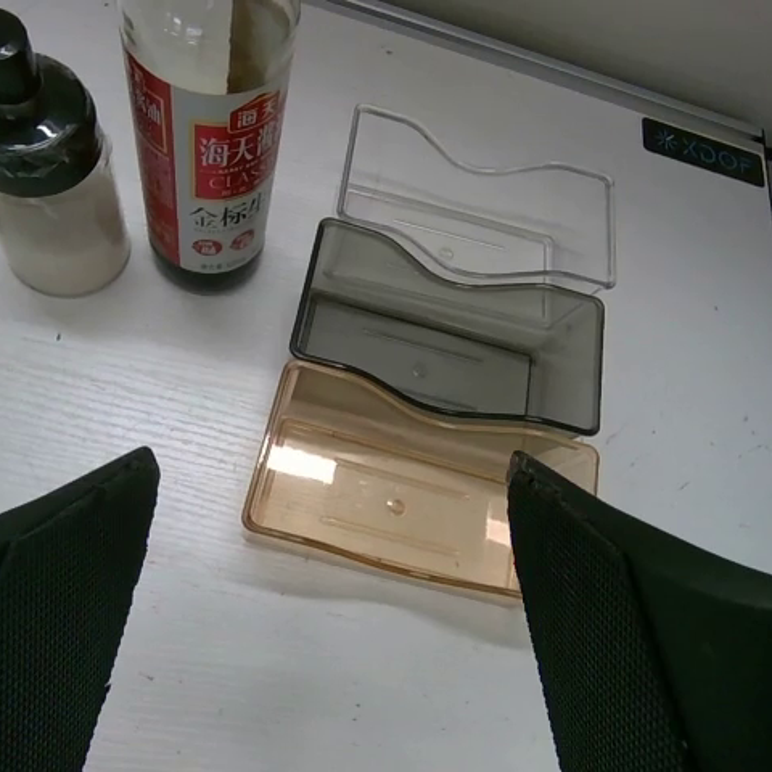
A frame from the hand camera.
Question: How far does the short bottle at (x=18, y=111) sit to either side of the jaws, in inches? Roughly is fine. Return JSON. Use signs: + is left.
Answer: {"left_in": 5}

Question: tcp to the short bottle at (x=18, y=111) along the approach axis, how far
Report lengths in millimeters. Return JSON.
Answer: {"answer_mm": 155}

